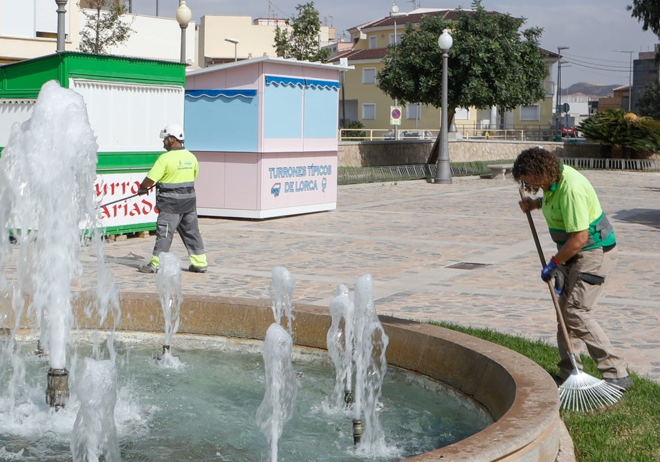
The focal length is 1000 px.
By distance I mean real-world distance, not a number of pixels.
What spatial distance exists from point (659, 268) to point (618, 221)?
627 centimetres

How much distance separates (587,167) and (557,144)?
330 centimetres

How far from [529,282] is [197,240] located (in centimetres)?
370

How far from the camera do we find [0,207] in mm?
6533

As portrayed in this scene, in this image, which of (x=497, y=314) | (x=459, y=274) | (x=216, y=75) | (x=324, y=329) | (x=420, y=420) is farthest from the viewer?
(x=216, y=75)

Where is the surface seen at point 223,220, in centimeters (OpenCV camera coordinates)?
(-184, -18, 1719)

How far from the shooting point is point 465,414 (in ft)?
19.9

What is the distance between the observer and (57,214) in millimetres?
6508

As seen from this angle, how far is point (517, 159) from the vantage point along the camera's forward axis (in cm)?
600

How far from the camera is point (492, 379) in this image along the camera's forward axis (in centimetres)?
586

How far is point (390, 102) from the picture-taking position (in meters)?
76.2

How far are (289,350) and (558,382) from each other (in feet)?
6.67

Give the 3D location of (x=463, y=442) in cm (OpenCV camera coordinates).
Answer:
(57, 91, 428)

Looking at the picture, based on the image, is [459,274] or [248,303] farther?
[459,274]

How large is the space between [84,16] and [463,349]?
35.5 metres

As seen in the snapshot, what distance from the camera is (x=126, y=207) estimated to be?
14.1 metres

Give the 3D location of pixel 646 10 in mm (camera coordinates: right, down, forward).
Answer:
(14914, -10417, 46533)

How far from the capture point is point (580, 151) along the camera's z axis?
38.0 metres

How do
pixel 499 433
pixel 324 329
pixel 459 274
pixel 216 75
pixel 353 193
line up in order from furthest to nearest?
1. pixel 353 193
2. pixel 216 75
3. pixel 459 274
4. pixel 324 329
5. pixel 499 433

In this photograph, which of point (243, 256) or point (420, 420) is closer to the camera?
point (420, 420)

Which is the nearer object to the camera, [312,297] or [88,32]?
[312,297]

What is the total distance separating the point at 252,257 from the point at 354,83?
222 ft

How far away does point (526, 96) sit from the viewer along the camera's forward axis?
35129mm
